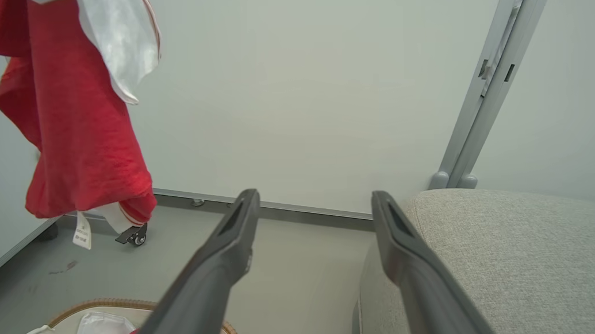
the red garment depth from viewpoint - 18.0 cm
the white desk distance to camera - no white desk in view
